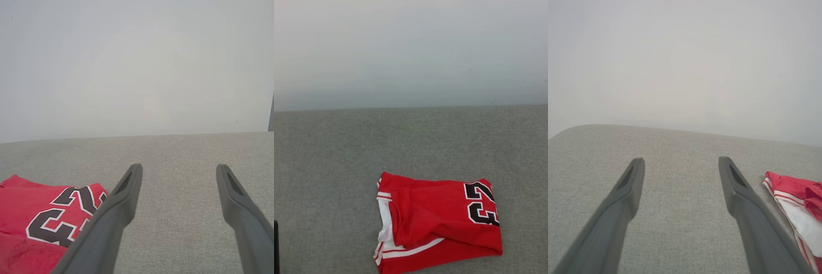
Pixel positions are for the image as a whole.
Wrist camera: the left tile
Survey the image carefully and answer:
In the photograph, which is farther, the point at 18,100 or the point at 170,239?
the point at 18,100

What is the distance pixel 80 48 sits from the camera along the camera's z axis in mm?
628

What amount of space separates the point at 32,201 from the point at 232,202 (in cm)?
27.3

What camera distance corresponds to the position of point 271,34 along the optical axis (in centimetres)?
43.0

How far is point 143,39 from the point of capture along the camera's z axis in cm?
55.0

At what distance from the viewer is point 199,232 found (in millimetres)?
207

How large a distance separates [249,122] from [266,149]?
0.27 metres

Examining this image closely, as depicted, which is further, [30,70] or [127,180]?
[30,70]

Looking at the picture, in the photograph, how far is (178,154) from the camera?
362 mm

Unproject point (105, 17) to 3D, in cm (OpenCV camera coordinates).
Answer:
(-8.2, -32.2, 55.5)

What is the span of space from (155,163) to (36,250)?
20.8 centimetres

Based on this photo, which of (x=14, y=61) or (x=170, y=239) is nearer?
(x=170, y=239)

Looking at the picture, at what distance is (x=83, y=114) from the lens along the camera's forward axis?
0.75m

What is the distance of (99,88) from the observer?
67.5 centimetres

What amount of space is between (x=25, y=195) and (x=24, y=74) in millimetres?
590

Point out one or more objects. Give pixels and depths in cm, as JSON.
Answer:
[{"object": "garment", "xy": [10, 221], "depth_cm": 24.7}]

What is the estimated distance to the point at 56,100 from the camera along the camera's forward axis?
29.82 inches

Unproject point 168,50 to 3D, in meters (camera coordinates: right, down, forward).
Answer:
(0.091, -0.243, 0.539)
